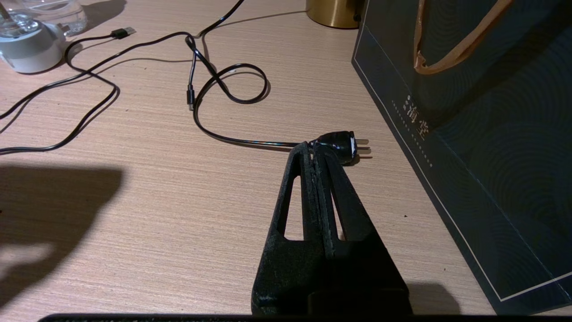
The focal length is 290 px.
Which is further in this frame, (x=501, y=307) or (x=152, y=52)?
(x=152, y=52)

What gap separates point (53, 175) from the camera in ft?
0.876

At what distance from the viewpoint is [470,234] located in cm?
21.6

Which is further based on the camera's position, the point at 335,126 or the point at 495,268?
the point at 335,126

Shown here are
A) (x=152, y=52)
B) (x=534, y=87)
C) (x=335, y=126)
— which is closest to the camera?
(x=534, y=87)

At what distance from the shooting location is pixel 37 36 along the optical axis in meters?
0.346

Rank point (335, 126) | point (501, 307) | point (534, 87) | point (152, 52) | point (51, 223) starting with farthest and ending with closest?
point (152, 52) > point (335, 126) > point (51, 223) > point (501, 307) > point (534, 87)

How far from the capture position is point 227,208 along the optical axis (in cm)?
24.8

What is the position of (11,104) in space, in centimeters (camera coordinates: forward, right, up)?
(32.6, -31.6, 6.6)

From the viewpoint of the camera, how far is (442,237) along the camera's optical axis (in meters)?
0.237

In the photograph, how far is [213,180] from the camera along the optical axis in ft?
0.875

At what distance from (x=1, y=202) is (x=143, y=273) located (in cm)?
15.4

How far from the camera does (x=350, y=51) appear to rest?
1.343ft

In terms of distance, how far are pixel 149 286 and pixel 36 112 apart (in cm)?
26.2

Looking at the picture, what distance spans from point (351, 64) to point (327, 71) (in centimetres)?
3.9

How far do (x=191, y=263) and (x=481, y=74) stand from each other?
0.801ft

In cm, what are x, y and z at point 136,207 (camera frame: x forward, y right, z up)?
(24.7, -13.1, -3.9)

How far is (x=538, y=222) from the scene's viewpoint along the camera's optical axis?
163mm

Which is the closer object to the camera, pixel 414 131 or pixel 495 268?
pixel 495 268

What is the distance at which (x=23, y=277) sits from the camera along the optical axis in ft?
0.684

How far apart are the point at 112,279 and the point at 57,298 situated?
3.6cm

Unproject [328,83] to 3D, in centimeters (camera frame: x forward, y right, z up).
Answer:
(36.2, 5.2, 9.9)

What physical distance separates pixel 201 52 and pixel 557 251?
418 millimetres
